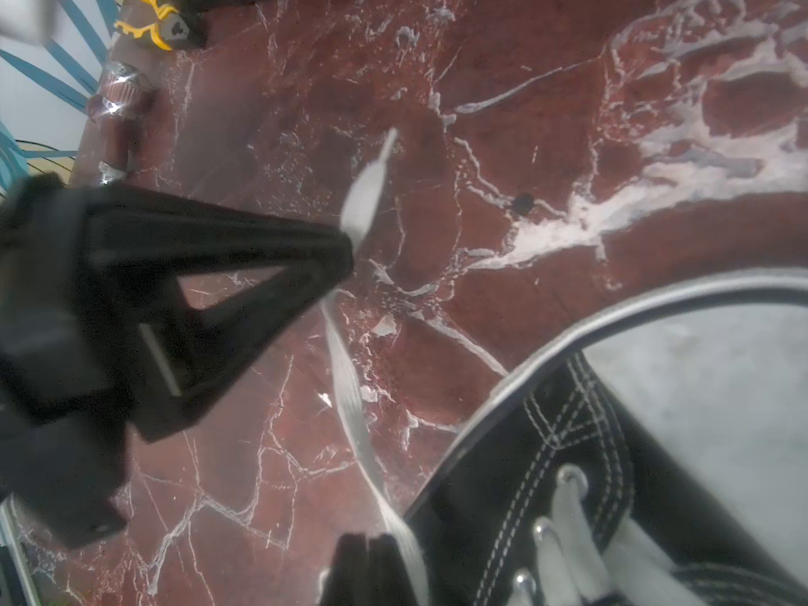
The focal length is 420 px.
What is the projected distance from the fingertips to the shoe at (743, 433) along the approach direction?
Close to 0.01 meters.

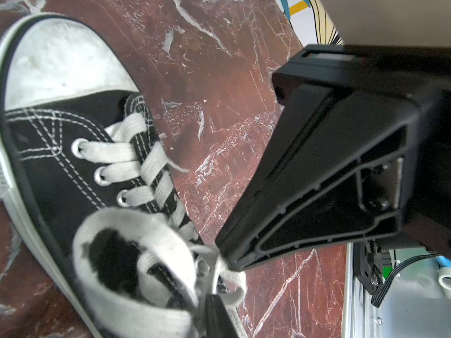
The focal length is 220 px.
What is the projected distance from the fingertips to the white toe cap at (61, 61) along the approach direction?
Close to 0.07 meters.

